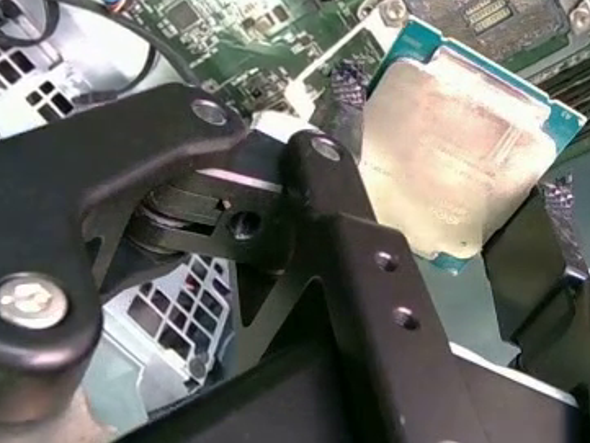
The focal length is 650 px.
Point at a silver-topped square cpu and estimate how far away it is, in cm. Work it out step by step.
Position in the image: (456, 146)
Edges: (364, 101), (523, 198)
Span in the image = √((523 - 364)² + (198 - 101)²) = 186 px
True span ≈ 4.3 cm
Depth = focal length · true span / span in the image = 650 · 4.3 / 186 = 15.0 cm
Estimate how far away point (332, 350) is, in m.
0.077
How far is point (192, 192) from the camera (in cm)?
9.8
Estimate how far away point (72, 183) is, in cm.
7.6
